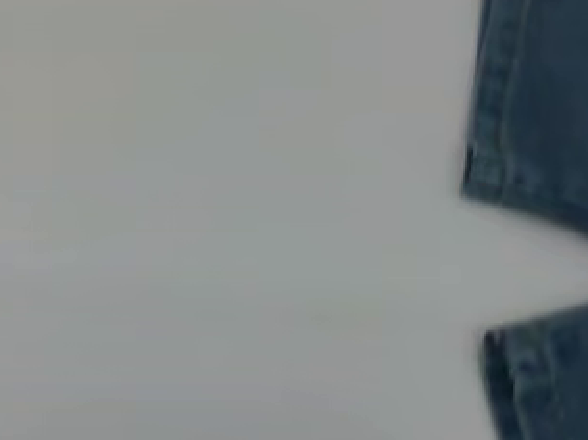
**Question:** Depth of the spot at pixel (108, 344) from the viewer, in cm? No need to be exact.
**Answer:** approx. 48 cm

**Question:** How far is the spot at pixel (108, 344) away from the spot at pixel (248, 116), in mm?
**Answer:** approx. 148 mm

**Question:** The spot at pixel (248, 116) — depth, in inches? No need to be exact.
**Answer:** approx. 23 in

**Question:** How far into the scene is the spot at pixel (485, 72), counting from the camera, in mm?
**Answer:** approx. 601 mm

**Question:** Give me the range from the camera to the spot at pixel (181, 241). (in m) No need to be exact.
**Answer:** approx. 0.52 m

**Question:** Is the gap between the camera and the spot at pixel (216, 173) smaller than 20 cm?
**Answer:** no

